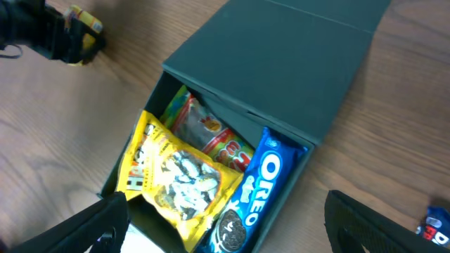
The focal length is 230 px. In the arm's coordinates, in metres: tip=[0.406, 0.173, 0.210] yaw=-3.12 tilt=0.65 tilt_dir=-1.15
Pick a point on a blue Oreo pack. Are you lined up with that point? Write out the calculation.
Blue Oreo pack: at (278, 152)
Where the gripper would land if lowered vertically: (266, 180)
Offset right in the picture: about 0.015 m
Offset up in the picture: about 0.032 m
Picture right, in the arm's axes = (cos(yaw), sin(yaw)) = (cos(-3.12), sin(-3.12)) = (-1.000, -0.022)
Picture up, in the arm's axes = (-sin(yaw), cos(yaw)) = (0.022, -1.000)
Move = offset right * picture right + offset up * picture up = 0.015 * (-1.000, -0.022) + 0.032 * (0.022, -1.000) = (-0.014, -0.032) m
New position = tip + move = (0.406, 0.173) + (-0.014, -0.032) = (0.392, 0.141) m
Length of the move = sqrt((-0.014)^2 + (-0.032)^2) = 0.035 m
Lined up (within 0.02 m)? 0.035 >= 0.02, so no
